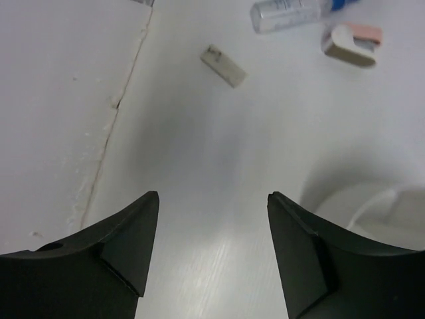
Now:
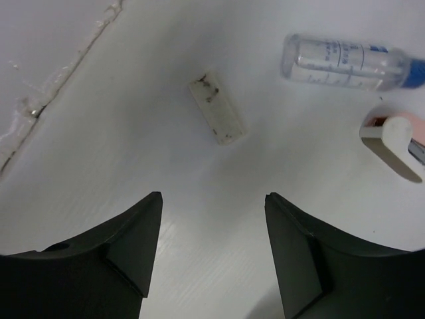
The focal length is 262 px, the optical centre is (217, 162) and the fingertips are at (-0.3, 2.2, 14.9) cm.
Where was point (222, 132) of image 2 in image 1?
[232, 77]
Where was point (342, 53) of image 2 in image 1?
[286, 3]
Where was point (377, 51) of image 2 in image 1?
out of view
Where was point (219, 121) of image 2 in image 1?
[227, 71]
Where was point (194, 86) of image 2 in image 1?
[205, 55]
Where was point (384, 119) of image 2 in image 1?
[330, 32]
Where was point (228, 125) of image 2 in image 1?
[234, 72]
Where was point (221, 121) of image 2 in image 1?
[229, 71]
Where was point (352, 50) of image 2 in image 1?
out of view
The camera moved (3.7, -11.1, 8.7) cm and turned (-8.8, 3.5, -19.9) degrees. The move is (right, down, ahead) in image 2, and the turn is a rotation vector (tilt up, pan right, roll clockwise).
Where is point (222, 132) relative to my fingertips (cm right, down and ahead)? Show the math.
Same point in image 1: (232, 77)
Lens distortion: small
Corrected for the turn = (232, 77) rotated by (8.8, -3.5, 19.9) degrees = (254, 39)
Disparity in y = 39 - 132 = -93 px
Pixels from centre = 39 - 162 = -123 px
Depth = (focal length · move down - pixels from centre · move ahead) / disparity = (262 · (-11.1) - (-123) · 8.7) / (-93) = (-2908.2 - (-1070.1)) / (-93) = -1838.1 / (-93) = 19.8 cm
Right of the camera = (x - centre x) · depth / focal length = (222 - 217) · 19.8 / 262 = 0.4 cm
Down from the camera = (y - centre y) · depth / focal length = (132 - 162) · 19.8 / 262 = -2.3 cm
Offset = (right, down, depth) - fingertips = (0.4, -2.3, 19.8) - (-0.3, 2.2, 14.9) = (0.7, -4.5, 4.9) cm
Between the fingers? no
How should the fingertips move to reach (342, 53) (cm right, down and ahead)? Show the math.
Same point in image 1: (286, 3)
Lens distortion: small
Corrected for the turn = (286, 3) rotated by (8.8, -3.5, 19.9) degrees = (337, -18)
Disparity in y = -18 - 53 = -71 px
Pixels from centre = -18 - 162 = -180 px
Depth = (focal length · move down - pixels from centre · move ahead) / disparity = (262 · (-11.1) - (-180) · 8.7) / (-71) = (-2908.2 - (-1566)) / (-71) = -1342.2 / (-71) = 18.9 cm
Right of the camera ≈ 9.1 cm
Down from the camera ≈ -8.0 cm
Offset = (right, down, depth) - fingertips = (9.1, -8.0, 18.9) - (-0.3, 2.2, 14.9) = (9.4, -10.2, 4.0) cm
Between the fingers? no
